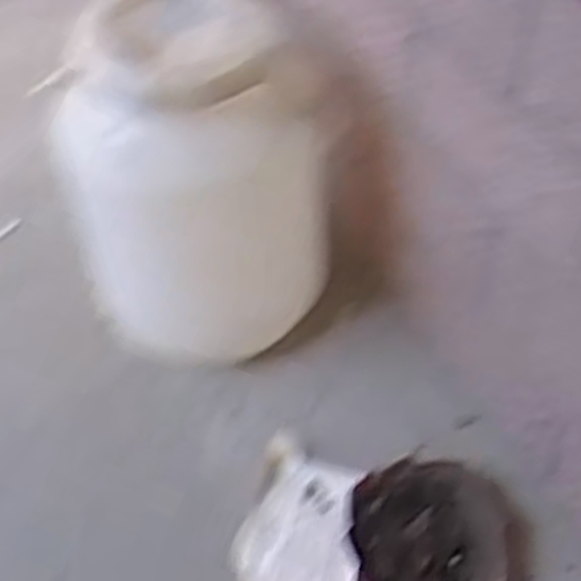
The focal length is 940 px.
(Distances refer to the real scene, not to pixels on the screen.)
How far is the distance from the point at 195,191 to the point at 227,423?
1.319ft

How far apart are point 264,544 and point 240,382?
29.3 centimetres

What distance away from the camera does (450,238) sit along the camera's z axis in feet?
4.681

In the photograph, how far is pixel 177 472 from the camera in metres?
1.566

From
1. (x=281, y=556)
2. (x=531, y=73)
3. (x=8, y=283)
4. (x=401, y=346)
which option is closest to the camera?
(x=531, y=73)

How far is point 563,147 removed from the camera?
1047 mm

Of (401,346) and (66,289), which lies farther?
(66,289)

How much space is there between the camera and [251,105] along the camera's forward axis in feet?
4.303

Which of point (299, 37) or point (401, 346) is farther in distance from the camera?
point (401, 346)

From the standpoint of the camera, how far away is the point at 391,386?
155.2 cm

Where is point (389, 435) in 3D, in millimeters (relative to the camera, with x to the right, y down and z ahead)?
(159, 226, 1539)

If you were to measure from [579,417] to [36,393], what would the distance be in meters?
0.930

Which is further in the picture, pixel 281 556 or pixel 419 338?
pixel 419 338

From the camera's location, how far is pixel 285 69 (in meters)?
1.289

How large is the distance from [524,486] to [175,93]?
2.596 feet

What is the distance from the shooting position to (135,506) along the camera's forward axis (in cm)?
154.3

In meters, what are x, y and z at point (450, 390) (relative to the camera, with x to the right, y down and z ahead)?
(0.262, 0.158, 1.558)

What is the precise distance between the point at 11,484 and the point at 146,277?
402mm

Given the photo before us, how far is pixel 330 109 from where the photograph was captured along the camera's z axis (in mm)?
1382

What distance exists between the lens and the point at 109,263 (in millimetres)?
1530

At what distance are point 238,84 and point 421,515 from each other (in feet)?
2.222

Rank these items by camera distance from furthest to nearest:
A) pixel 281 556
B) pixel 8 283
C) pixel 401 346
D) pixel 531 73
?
pixel 8 283, pixel 401 346, pixel 281 556, pixel 531 73

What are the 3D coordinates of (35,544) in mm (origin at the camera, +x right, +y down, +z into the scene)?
(-389, 380, 1525)
